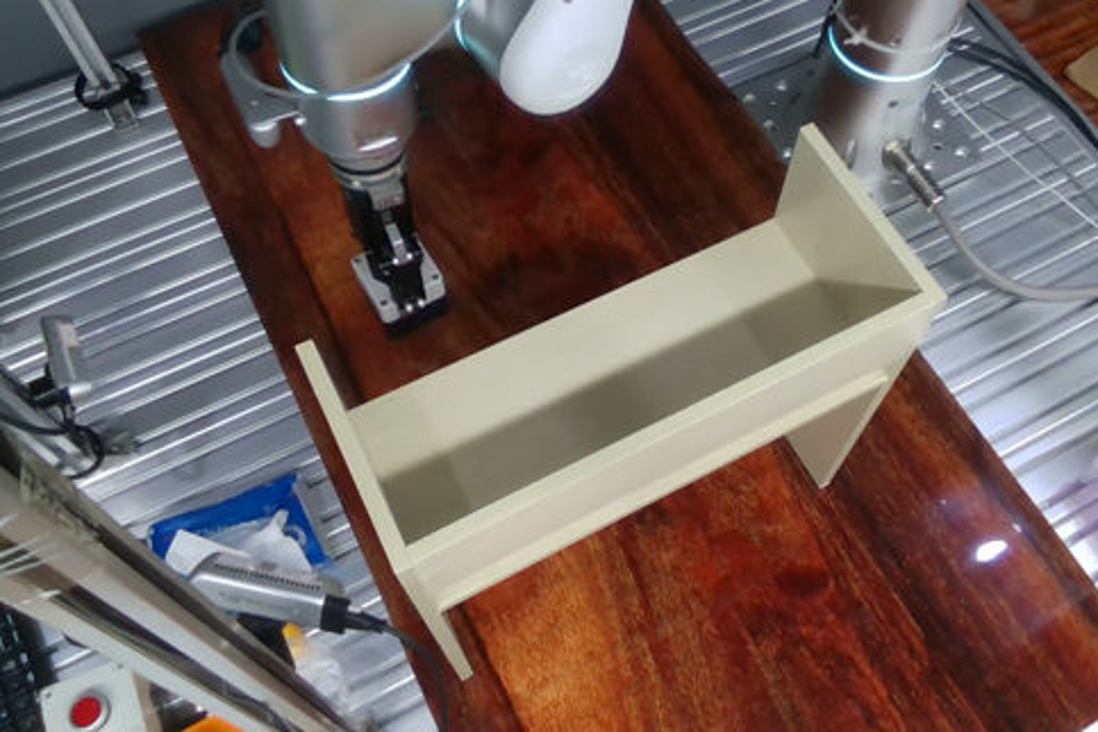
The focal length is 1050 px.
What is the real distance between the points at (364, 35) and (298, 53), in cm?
5.2
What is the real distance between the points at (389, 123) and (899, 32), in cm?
50.6
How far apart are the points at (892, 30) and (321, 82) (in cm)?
55.3
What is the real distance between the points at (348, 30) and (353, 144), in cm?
11.7
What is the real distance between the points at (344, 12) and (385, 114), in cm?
10.9
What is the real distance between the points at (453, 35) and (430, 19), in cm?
2.2
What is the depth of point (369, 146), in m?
0.839
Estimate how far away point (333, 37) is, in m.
0.739
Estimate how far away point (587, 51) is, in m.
0.735
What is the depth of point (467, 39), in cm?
76.0
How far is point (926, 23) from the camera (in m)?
1.007
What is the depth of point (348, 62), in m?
0.761
